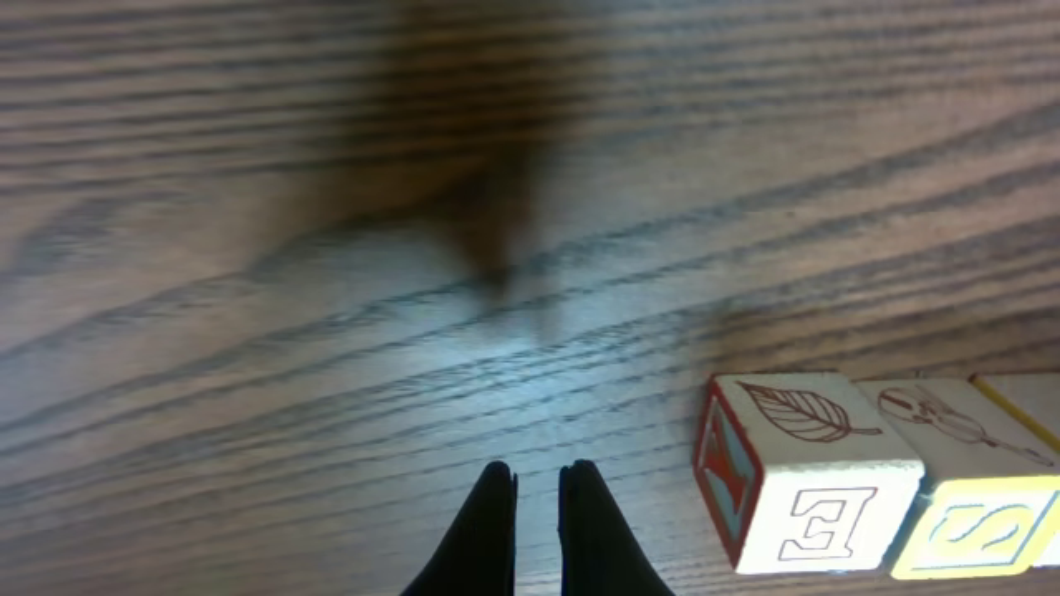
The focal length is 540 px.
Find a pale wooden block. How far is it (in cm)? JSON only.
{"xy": [807, 469], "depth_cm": 9.7}
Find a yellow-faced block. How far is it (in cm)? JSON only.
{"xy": [987, 523], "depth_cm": 10.5}
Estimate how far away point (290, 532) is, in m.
0.140
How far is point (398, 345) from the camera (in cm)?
11.4
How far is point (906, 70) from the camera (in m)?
0.092
